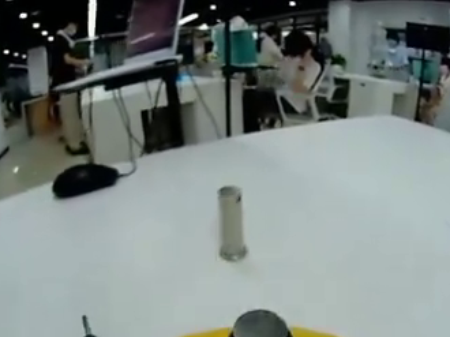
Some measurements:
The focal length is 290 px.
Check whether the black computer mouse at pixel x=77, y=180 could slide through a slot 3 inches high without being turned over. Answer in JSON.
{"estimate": true}
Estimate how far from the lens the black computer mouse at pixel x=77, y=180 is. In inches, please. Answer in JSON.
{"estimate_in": 14.5}
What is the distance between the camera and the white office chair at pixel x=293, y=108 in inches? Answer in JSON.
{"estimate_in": 88.3}
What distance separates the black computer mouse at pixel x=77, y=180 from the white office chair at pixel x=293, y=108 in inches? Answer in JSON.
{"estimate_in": 82.4}
